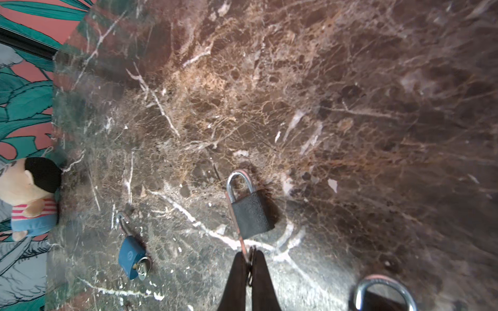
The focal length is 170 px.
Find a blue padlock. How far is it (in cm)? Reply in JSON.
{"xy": [135, 262], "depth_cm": 21.9}
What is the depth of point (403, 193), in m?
0.094
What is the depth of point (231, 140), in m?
0.157
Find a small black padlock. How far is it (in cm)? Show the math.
Position in the image: (249, 209)
Edges: (232, 207), (264, 196)
Apparent size = √((264 - 232)² + (207 - 196)²) = 34 px
Real size ≈ 2.8 cm
Distance from the camera = focal length · real size / apparent size = 170 · 2.8 / 34 = 14.0 cm
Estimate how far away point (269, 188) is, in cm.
13.6
